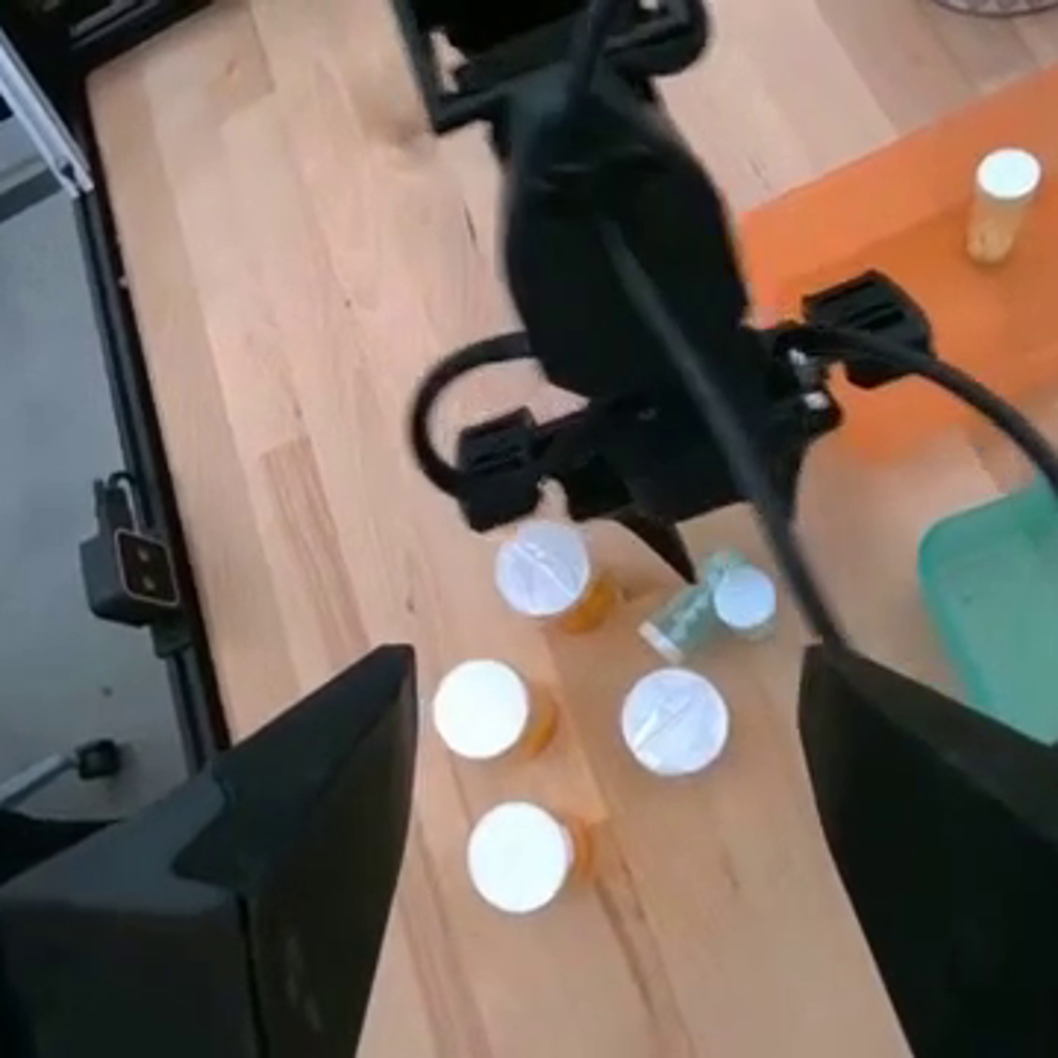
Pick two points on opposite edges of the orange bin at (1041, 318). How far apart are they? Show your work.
True size ~ 14.3 cm
Opposite edges: (926, 126), (1053, 391)
Size in pixels = sqrt((1053 - 926)**2 + (391 - 126)**2) = 294 px
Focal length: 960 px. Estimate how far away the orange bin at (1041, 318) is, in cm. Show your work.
Depth = focal length * true size / size in pixels = 960 * 14.3 / 294 = 46.7 cm
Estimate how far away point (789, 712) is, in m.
0.461
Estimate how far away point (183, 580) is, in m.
0.576
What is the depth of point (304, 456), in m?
0.577
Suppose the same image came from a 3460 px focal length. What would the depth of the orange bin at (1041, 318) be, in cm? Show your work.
Depth = focal length * true size / size in pixels = 3460 * 14.3 / 294 = 168.3 cm
